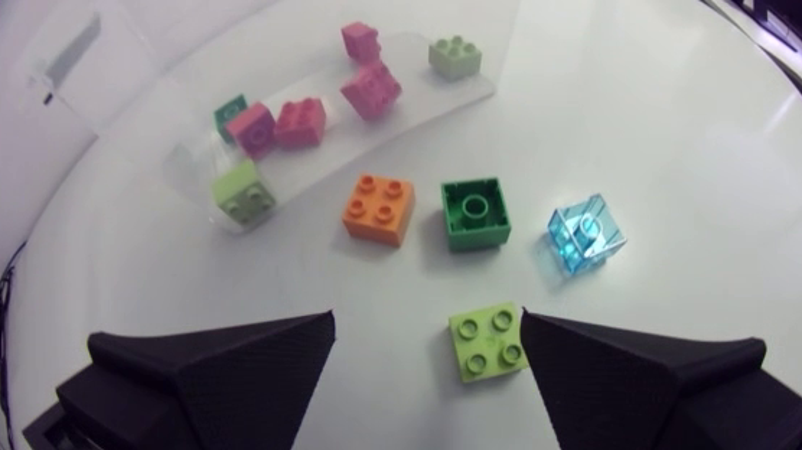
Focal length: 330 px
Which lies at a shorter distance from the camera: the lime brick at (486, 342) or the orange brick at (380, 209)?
the lime brick

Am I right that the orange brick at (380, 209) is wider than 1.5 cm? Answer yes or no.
yes

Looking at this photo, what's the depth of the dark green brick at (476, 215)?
177 mm

